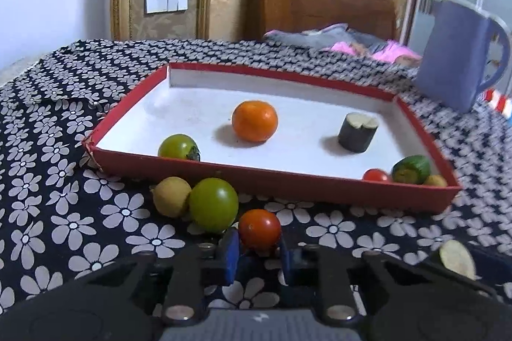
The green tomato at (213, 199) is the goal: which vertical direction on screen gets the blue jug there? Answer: down
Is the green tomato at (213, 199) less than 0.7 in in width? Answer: Nope
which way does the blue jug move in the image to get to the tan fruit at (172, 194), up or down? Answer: down
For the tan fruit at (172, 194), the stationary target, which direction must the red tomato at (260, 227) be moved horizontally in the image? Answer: left
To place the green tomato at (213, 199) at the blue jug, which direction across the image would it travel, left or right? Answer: right
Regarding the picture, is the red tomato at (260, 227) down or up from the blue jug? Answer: down
